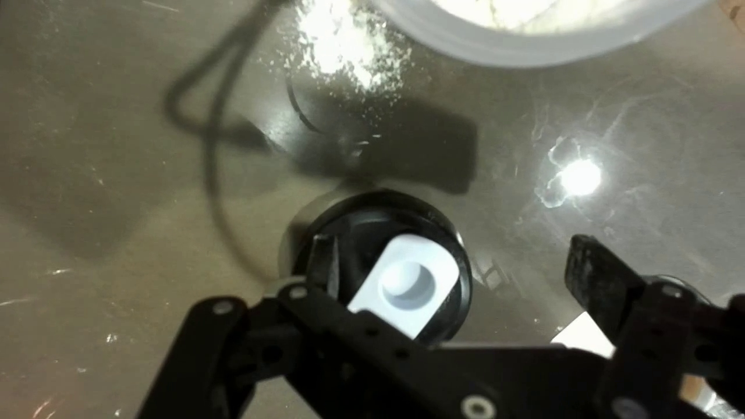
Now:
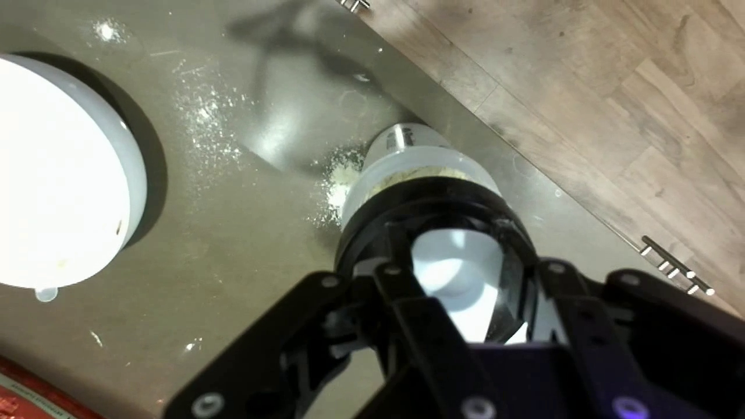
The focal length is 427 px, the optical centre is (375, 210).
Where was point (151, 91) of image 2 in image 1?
out of view
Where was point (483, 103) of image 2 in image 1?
hidden
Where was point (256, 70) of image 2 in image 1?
out of view
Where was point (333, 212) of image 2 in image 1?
[306, 48]
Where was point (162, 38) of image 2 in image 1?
out of view
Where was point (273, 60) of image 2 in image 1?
out of view
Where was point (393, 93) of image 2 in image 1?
out of view
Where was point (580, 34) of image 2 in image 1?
hidden
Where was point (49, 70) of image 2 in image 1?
out of view
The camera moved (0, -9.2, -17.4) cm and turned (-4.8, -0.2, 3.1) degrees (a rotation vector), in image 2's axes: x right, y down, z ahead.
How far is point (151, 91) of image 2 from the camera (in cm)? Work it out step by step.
Match in image 1: out of view, so can't triangulate
Depth by eye ~ 32.7 cm
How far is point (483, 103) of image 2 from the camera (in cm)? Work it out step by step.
Match in image 1: hidden, so can't triangulate
Depth by eye ~ 127.3 cm
